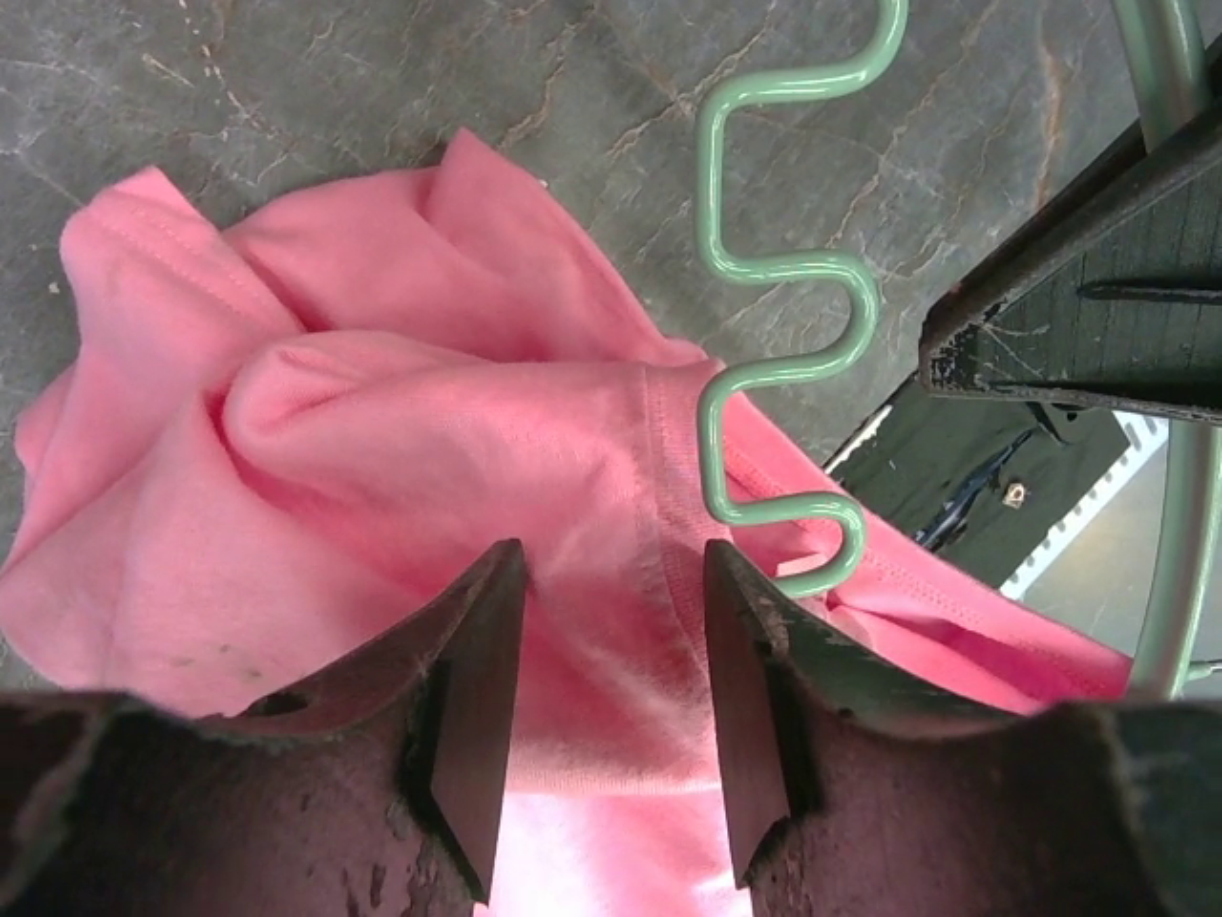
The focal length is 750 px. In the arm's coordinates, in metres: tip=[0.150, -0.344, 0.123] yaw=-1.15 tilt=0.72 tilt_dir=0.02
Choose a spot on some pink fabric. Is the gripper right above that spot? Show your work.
Pink fabric: pixel (384, 377)
Where the gripper would land: (610, 553)
Gap right in the image: about -0.039 m
Gap up in the image: about 0.035 m
Image right, in the arm's axes = (cos(yaw), sin(yaw)) = (cos(-1.15), sin(-1.15)) = (0.408, -0.913)
Image up, in the arm's axes = (-sin(yaw), cos(yaw)) = (0.913, 0.408)
Move = gap right * image right + gap up * image up = -0.039 * (0.408, -0.913) + 0.035 * (0.913, 0.408) = (0.016, 0.050) m
Target = tip + move = (0.150, -0.344) + (0.016, 0.050) = (0.166, -0.294) m
Length of the move = sqrt(0.016^2 + 0.050^2) = 0.052 m
Lined up (within 0.02 m)? 0.052 >= 0.02, so no
